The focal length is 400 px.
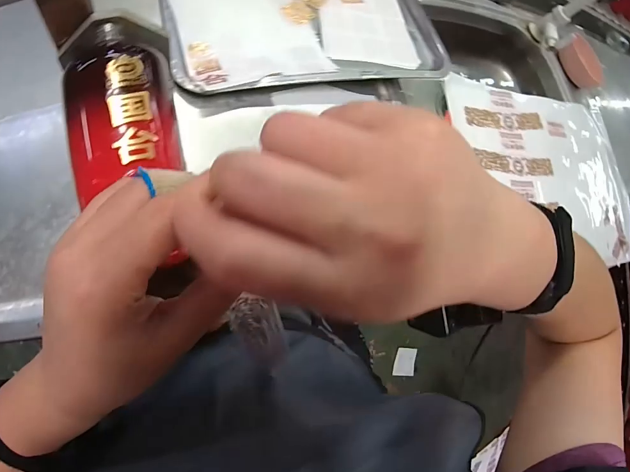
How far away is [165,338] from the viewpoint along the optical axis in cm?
15.6

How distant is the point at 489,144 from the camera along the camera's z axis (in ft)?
1.595

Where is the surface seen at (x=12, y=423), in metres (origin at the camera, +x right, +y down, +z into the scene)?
(-0.167, 0.111, 0.157)

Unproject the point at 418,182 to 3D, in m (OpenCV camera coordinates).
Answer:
(0.031, -0.016, 0.116)

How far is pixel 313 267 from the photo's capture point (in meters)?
0.112

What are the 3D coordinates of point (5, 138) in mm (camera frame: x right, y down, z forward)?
(-312, -105, 305)

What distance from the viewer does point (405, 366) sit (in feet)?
3.741

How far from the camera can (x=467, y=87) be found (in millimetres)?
482

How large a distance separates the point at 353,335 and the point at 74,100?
0.415 metres

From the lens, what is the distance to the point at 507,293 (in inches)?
6.79

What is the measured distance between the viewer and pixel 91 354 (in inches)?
5.46

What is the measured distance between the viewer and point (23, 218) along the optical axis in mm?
301

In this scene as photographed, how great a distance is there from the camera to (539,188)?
0.515 m
